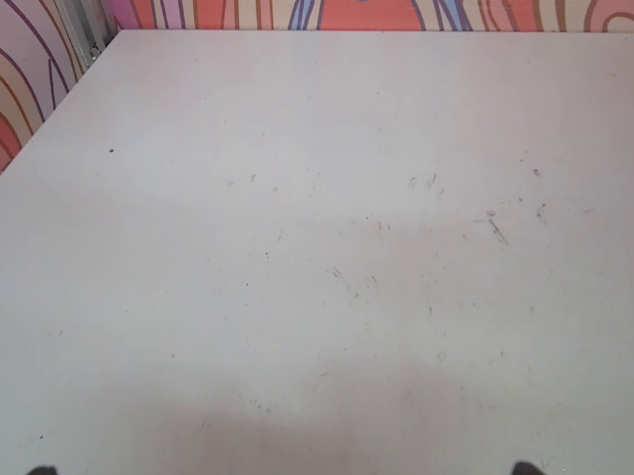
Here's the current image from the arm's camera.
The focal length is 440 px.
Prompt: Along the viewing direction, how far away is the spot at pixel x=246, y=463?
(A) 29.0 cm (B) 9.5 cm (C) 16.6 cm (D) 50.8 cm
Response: C

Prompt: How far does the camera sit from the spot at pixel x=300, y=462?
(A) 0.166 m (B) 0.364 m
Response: A

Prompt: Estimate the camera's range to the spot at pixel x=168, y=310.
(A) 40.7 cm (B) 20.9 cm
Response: B

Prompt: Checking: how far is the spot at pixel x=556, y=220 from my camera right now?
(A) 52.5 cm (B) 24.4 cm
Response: B

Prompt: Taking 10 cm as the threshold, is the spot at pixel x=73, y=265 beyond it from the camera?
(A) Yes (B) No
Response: A

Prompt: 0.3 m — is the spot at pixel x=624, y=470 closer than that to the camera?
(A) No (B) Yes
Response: B

